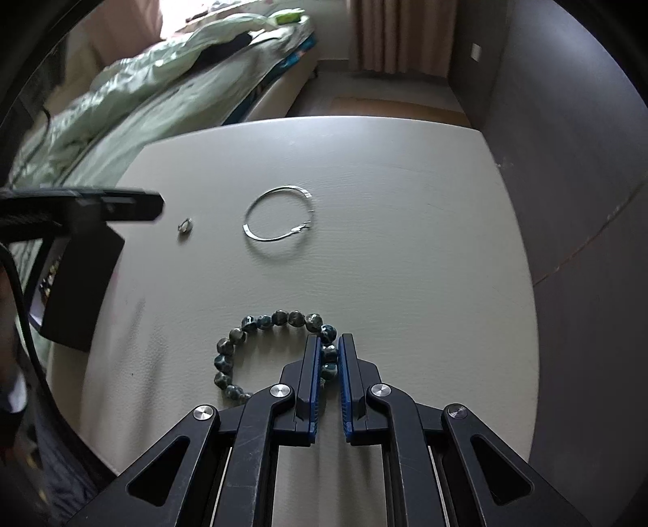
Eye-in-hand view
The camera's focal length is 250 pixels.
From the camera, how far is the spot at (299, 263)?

152mm

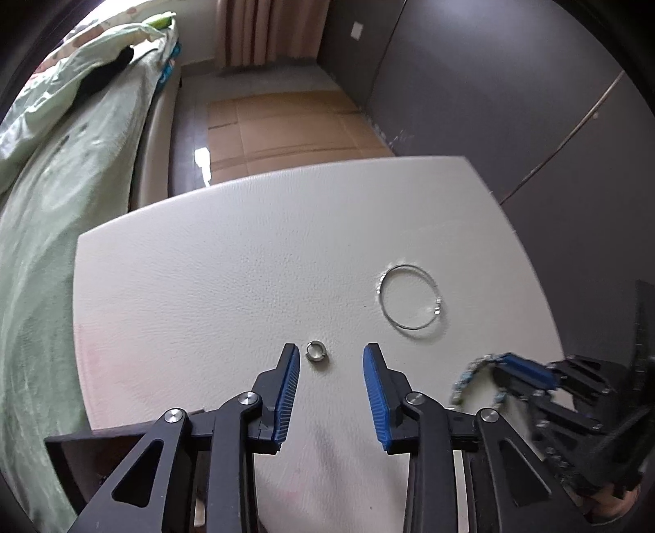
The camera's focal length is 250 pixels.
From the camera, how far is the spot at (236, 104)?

871mm

